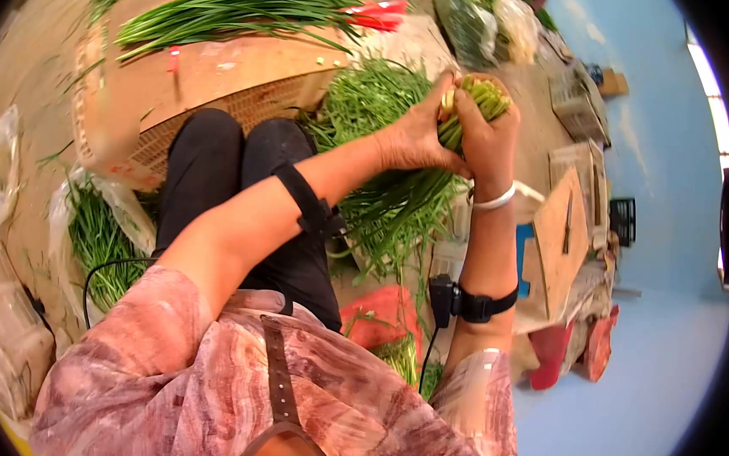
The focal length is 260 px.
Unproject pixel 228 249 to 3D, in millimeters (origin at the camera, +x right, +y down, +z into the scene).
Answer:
(-120, 20, 207)

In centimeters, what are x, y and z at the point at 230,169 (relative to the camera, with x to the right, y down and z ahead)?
(-20.4, -9.0, 35.4)

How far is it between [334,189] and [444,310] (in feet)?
0.676

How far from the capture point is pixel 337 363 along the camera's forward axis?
0.709ft

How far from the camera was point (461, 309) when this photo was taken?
0.303 meters

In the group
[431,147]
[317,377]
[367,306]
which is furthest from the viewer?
[367,306]

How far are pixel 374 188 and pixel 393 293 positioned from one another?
23.15 inches

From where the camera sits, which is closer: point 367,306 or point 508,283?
point 508,283

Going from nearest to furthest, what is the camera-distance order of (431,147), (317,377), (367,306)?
(317,377), (431,147), (367,306)

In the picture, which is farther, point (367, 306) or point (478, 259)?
point (367, 306)

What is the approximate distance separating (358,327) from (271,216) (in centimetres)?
73.4

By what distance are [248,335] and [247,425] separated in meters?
0.087

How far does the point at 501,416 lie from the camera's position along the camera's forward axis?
16.9 cm

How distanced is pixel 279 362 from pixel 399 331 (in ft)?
2.746

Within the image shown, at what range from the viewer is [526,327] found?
30.33 inches

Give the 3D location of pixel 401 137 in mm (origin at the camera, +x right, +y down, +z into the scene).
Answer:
(41, -98, 267)

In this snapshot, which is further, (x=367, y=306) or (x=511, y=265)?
(x=367, y=306)

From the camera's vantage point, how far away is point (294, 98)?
1.823 feet

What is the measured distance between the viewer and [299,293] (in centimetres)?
37.6

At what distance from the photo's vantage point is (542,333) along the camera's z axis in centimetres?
113.2

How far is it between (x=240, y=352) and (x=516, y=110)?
32.7 centimetres

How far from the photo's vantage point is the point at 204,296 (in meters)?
0.165

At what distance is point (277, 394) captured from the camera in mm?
154
